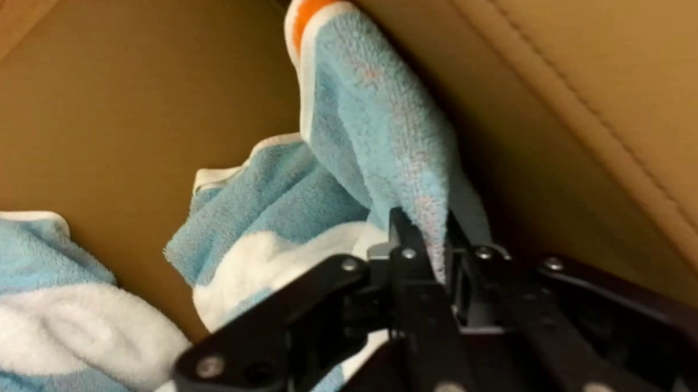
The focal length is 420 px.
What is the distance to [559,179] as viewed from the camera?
13.7 centimetres

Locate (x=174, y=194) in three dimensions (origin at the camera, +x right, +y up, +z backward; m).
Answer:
(-0.138, 0.001, -0.336)

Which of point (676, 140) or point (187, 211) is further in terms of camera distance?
point (187, 211)

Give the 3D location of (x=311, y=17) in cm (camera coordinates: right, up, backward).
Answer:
(-1.4, 6.5, -15.6)

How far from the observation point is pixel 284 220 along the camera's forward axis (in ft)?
0.975

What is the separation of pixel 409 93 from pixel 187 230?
0.215 meters

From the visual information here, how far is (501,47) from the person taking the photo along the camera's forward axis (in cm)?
11.0

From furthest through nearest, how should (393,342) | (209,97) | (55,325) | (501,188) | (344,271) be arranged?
(209,97) > (55,325) > (501,188) > (344,271) > (393,342)

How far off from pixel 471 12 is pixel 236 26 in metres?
0.261

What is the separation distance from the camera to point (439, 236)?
5.78 inches

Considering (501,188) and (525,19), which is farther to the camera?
(501,188)

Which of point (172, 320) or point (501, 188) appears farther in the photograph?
point (172, 320)

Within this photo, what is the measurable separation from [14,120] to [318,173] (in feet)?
0.839

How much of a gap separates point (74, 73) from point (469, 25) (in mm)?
340

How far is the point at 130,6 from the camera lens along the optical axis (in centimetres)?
33.3

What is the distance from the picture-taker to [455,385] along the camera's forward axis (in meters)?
0.070

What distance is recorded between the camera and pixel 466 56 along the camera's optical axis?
12.5cm

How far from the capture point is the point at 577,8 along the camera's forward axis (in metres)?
0.104

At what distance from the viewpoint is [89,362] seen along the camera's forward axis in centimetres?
28.4

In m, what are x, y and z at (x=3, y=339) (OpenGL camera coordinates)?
(-0.204, -0.085, -0.250)

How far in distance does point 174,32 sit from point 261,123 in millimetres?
98

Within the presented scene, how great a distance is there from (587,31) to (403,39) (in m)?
0.062

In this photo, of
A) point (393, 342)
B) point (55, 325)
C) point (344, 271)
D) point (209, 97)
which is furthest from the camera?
point (209, 97)
